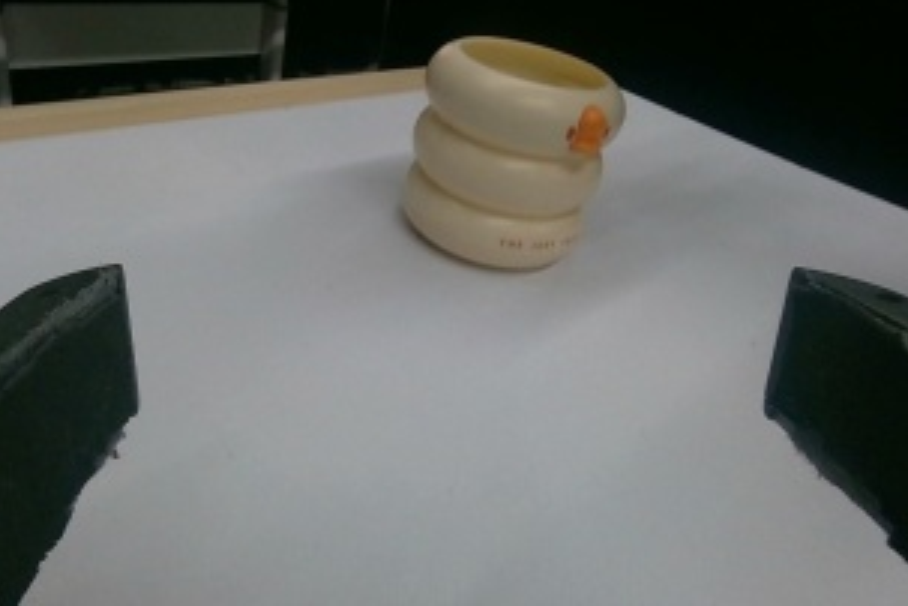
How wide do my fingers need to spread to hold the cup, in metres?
0.096 meters

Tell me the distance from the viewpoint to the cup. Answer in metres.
0.310 meters

